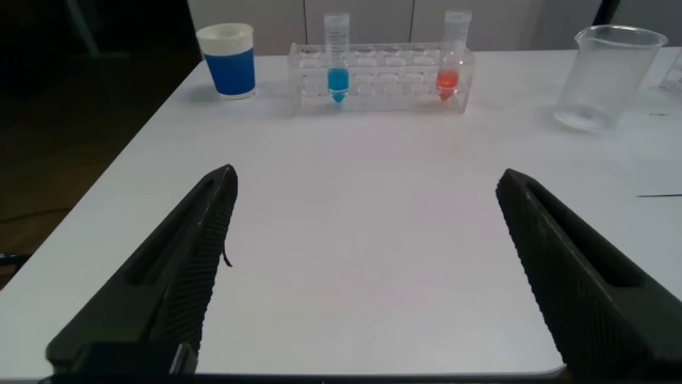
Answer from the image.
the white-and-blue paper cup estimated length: 0.11 metres.
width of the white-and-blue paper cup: 0.06 metres.
